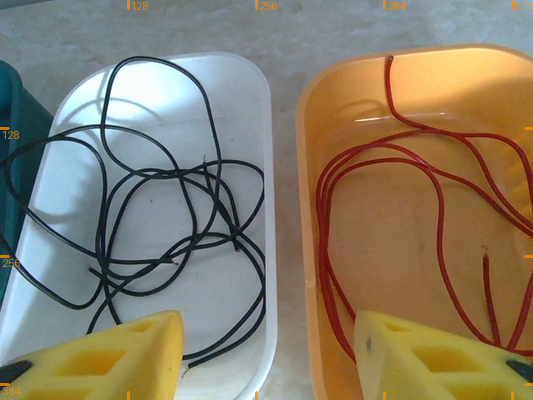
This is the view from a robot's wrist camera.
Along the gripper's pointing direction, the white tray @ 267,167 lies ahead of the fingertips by twelve centimetres.
